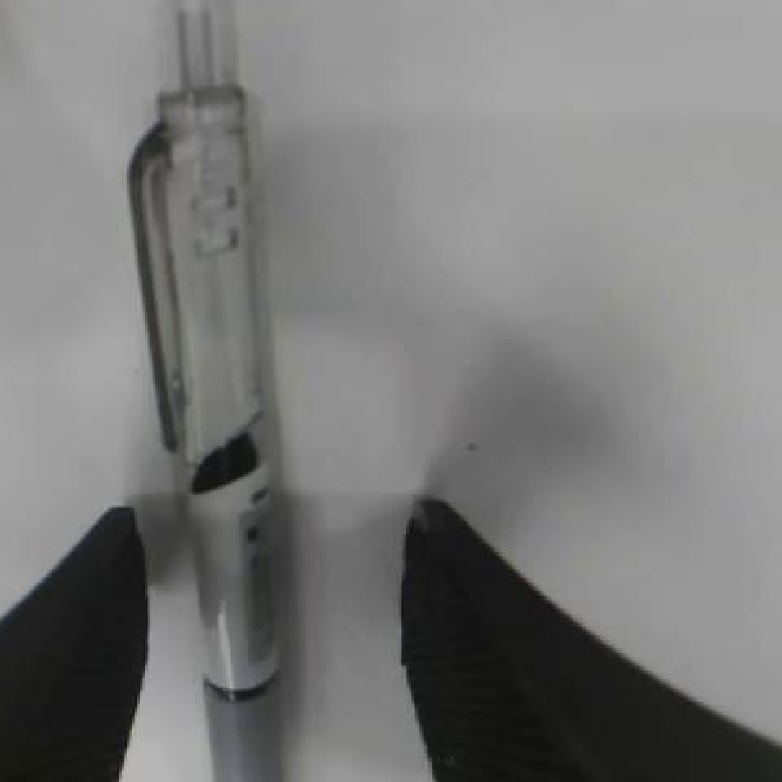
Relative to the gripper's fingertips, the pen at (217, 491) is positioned 0.3 inches left, 0.5 inches up and 0.3 inches back.
